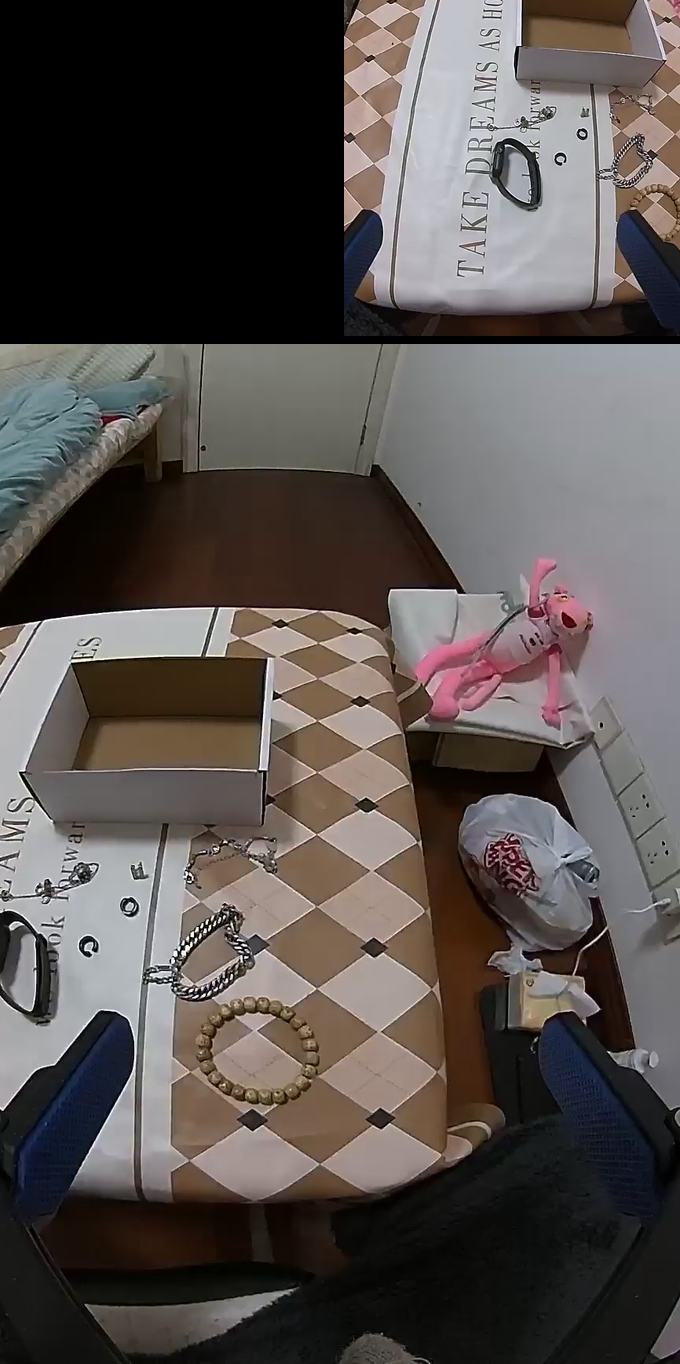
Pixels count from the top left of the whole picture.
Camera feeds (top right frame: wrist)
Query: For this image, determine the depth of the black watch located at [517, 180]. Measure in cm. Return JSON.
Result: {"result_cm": 32}
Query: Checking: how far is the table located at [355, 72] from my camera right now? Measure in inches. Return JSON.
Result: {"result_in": 13}
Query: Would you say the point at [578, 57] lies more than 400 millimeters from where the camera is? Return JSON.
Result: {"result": false}
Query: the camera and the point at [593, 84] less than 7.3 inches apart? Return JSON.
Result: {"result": false}
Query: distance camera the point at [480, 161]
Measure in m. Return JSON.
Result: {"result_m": 0.32}
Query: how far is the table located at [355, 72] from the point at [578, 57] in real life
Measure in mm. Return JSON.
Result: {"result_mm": 300}
